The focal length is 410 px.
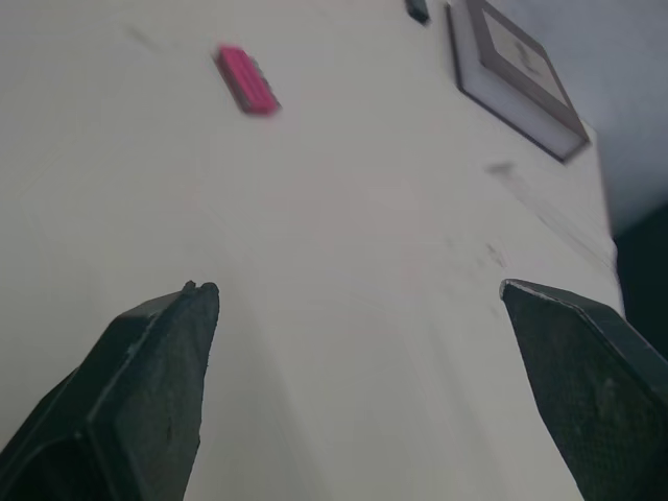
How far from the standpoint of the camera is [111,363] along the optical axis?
0.200 feet

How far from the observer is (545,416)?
85 mm

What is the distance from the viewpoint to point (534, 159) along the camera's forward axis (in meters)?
0.468

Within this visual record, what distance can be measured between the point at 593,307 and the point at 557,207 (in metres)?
0.405

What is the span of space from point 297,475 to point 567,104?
0.589 m

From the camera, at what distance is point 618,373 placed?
0.203ft

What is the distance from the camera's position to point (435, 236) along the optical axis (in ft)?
0.894

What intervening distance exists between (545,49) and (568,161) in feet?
0.906

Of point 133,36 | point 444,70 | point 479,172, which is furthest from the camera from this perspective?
point 444,70

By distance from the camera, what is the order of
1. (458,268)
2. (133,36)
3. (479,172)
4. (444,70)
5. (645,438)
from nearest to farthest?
(645,438), (133,36), (458,268), (479,172), (444,70)

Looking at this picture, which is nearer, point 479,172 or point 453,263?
point 453,263

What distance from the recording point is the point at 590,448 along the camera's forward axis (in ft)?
0.228

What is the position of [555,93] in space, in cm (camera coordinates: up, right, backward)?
(21.1, 29.1, -54.8)

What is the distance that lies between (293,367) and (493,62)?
45.1 cm

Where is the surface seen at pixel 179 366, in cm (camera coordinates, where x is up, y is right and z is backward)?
(-2.0, -2.8, -7.5)

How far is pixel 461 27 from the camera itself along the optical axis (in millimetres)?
522

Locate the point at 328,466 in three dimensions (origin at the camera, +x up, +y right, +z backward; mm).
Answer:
(-73, -2, -144)

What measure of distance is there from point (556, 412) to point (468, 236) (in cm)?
22.6

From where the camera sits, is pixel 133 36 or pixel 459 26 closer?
pixel 133 36

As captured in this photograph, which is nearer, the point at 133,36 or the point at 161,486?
the point at 161,486

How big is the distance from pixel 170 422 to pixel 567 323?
0.071 metres

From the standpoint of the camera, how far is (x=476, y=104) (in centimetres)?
45.9

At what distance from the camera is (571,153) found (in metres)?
0.523
